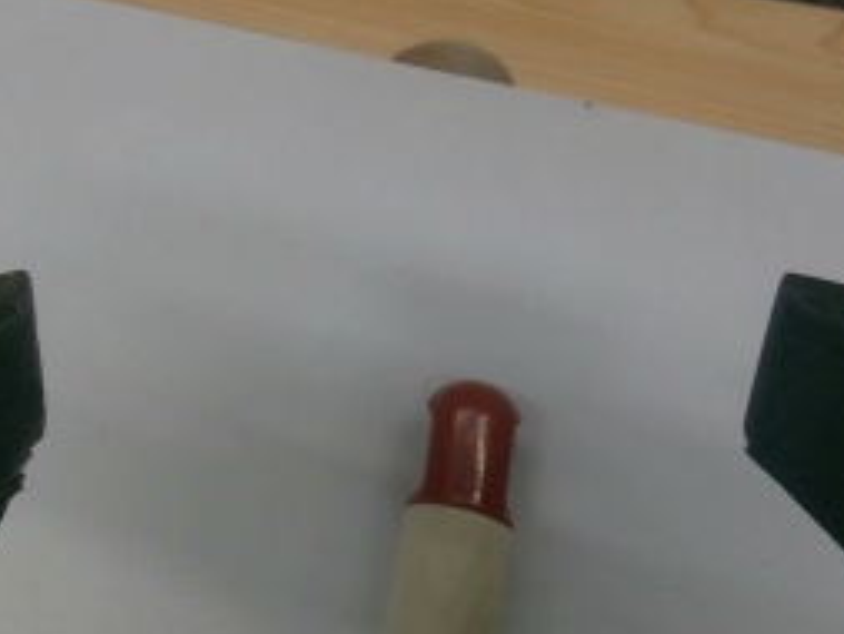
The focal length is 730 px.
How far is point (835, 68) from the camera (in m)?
0.27
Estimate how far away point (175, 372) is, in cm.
19.3
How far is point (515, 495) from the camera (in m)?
0.17
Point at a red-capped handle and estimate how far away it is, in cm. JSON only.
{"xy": [475, 415], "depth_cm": 16.2}
